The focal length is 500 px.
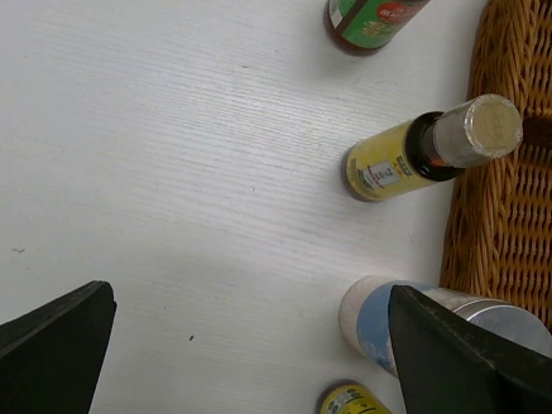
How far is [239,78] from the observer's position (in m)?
0.352

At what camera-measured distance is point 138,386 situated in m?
0.326

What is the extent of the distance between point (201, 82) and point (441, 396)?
289 mm

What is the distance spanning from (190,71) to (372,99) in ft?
0.431

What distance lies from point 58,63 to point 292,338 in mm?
245

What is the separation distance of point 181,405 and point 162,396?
0.047 ft

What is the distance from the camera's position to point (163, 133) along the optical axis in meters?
0.340

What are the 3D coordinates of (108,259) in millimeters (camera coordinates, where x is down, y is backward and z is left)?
(35, -329, 113)

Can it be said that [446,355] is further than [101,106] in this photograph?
No

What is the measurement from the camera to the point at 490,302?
0.218m

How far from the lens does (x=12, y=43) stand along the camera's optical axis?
328 millimetres

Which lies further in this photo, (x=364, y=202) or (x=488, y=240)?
(x=364, y=202)

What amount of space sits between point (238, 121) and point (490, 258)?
0.619 feet

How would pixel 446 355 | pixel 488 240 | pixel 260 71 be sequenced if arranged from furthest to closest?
pixel 260 71, pixel 488 240, pixel 446 355

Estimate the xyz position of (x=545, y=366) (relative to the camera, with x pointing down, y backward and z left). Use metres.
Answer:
(0.027, -0.084, -0.046)

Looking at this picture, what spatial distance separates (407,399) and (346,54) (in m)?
0.289

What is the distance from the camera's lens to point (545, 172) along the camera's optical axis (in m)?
0.381

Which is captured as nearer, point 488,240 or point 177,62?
point 488,240

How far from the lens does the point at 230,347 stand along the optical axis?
33.8 centimetres

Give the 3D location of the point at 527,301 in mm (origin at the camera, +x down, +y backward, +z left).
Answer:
(71, -370, -189)

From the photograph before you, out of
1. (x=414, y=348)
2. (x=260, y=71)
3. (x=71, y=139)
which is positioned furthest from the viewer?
(x=260, y=71)

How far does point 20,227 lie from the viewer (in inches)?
12.63

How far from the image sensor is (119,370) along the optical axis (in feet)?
1.066
